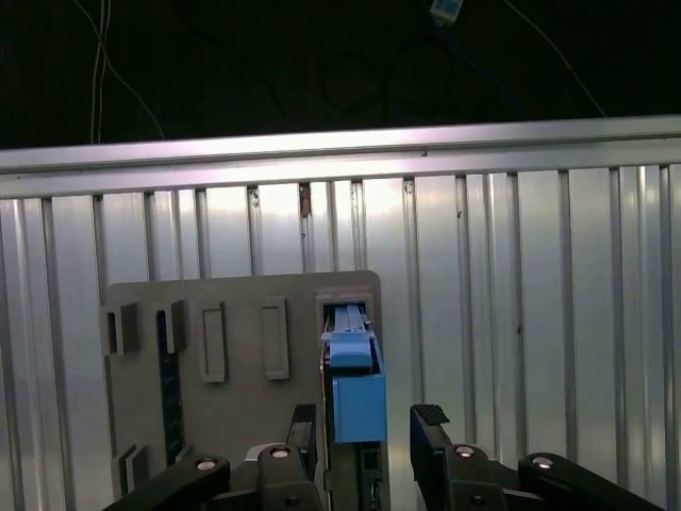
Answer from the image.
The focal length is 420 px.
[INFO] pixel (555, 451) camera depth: 332 mm.
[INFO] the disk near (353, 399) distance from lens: 166 mm.
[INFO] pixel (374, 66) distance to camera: 1129 mm.
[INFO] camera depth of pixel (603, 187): 326 mm.
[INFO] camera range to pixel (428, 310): 328 mm.
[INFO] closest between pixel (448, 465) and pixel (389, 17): Pixel (448, 465).
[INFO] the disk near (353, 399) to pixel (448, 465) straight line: 65 mm.
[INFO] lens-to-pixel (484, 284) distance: 328 mm.
